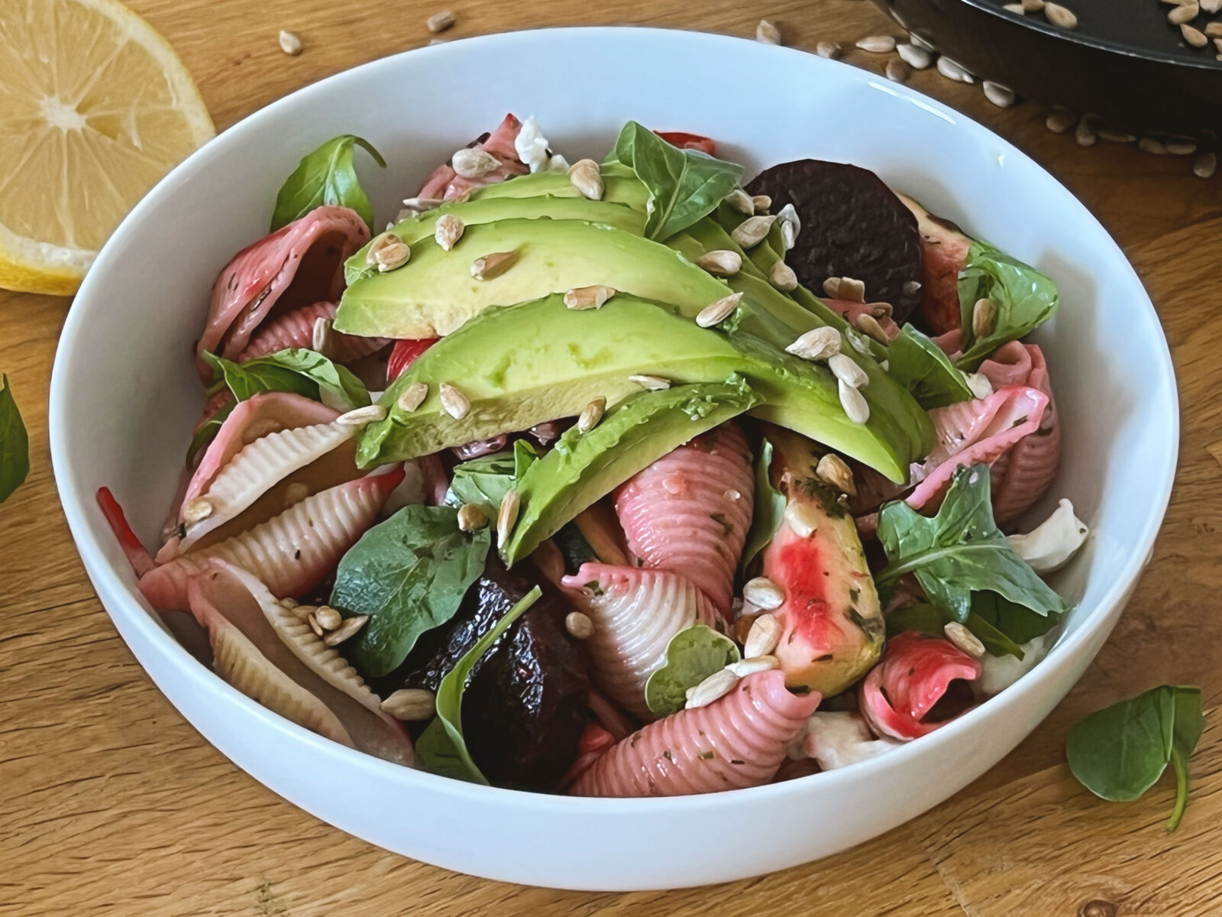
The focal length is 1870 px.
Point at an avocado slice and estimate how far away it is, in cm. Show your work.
Location: (602, 362)
Endpoints: (406, 372), (910, 396)
Size in pixels = sqrt((910 - 406)**2 + (396 - 372)**2) = 505 px
True size ~ 9.0 cm
Distance from the camera = focal length * true size / size in pixels = 1870 * 9.0 / 505 = 33.3 cm
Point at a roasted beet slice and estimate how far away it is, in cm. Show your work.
Location: (509, 680)
Endpoints: (476, 582), (547, 788)
Size in pixels = sqrt((547 - 476)**2 + (788 - 582)**2) = 218 px
True size ~ 3.8 cm
Distance from the camera = focal length * true size / size in pixels = 1870 * 3.8 / 218 = 32.6 cm
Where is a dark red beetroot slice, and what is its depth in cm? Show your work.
Location: (847, 229)
Endpoints: (775, 165), (919, 295)
Size in pixels = sqrt((919 - 775)**2 + (295 - 165)**2) = 194 px
True size ~ 4.1 cm
Distance from the camera = focal length * true size / size in pixels = 1870 * 4.1 / 194 = 39.5 cm
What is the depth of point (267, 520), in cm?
35.4
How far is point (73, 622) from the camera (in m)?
0.36
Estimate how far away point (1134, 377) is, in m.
0.36
